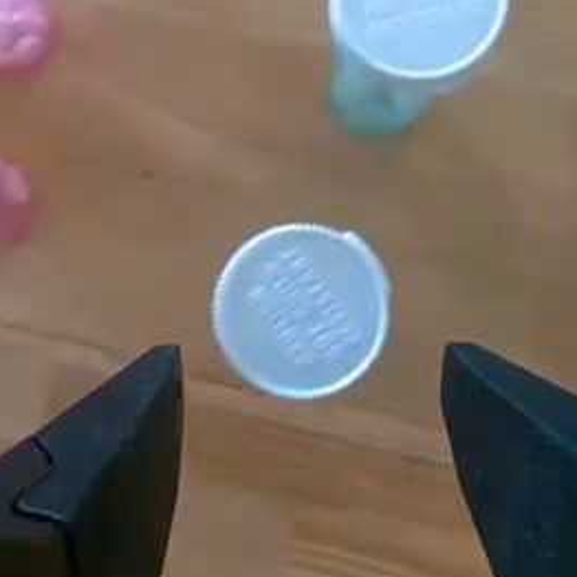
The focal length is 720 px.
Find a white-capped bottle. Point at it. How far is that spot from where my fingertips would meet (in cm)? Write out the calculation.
Where the fingertips would meet: pixel (325, 372), depth ~ 10.9 cm
White-capped bottle: pixel (302, 307), depth ~ 9.7 cm
Ahead = object depth - fingertip depth = 9.7 - 10.9 = -1.2 cm
Right of the fingertips ~ -0.4 cm
Down from the fingertips ~ -1.1 cm
Distance = sqrt(ahead**2 + right**2 + down**2) = sqrt((-1.2)**2 + (-0.4)**2 + (-1.1)**2) = 1.7 cm
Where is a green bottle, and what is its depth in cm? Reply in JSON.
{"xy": [417, 7], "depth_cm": 10.5}
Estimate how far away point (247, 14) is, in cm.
17.4
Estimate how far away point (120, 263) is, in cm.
17.2
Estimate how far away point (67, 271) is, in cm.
17.2
